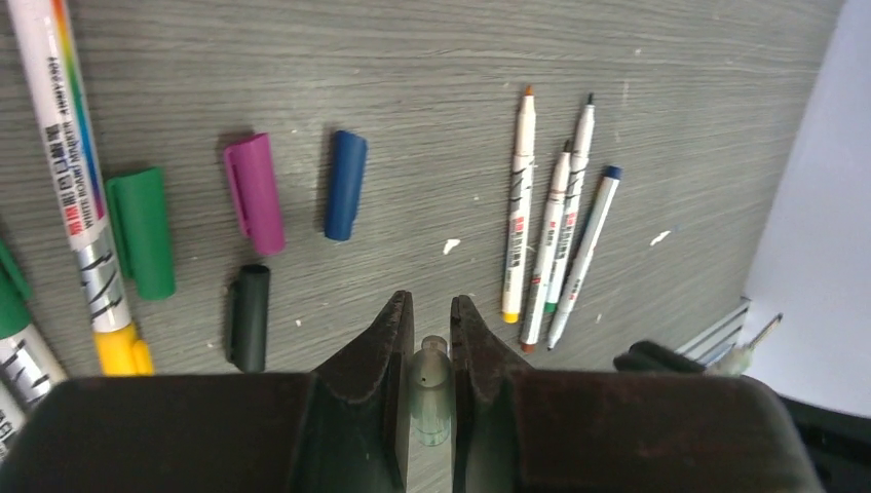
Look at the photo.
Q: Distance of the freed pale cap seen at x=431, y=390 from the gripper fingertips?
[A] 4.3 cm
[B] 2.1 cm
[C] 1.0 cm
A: A
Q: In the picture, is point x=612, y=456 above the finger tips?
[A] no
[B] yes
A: A
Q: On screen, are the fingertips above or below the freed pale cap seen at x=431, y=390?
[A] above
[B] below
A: A
